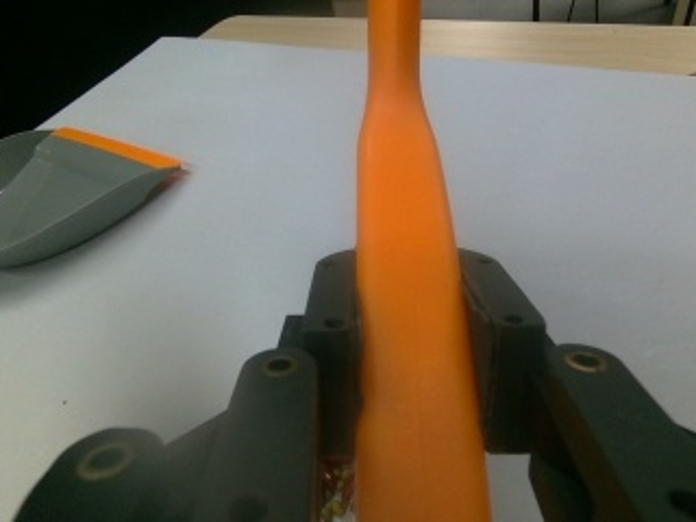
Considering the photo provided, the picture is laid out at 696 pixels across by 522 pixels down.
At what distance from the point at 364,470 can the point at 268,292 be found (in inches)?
7.22

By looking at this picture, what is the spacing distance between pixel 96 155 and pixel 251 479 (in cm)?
40.8

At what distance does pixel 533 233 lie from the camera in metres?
0.230

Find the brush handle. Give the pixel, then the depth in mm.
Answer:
[407, 270], 86 mm

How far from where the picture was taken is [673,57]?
325 millimetres

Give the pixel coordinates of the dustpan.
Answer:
(31, 201)

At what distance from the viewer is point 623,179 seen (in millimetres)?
238

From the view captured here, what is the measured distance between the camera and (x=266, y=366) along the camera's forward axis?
7.1 cm

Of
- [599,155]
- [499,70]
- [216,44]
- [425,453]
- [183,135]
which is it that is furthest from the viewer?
[216,44]

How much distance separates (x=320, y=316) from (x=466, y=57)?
370 mm

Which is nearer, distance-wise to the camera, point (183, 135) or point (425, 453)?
point (425, 453)

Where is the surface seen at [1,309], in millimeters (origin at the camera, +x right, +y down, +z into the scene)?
(-218, 31, 299)

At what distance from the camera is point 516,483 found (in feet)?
0.531

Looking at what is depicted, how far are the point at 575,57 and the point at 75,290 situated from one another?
38.5 cm

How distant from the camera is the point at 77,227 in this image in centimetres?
31.3

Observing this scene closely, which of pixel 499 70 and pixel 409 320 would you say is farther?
pixel 499 70

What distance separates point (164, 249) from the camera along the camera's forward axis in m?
0.297

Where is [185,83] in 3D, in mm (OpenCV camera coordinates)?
(-155, -170, 454)

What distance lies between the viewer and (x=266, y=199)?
11.93 inches
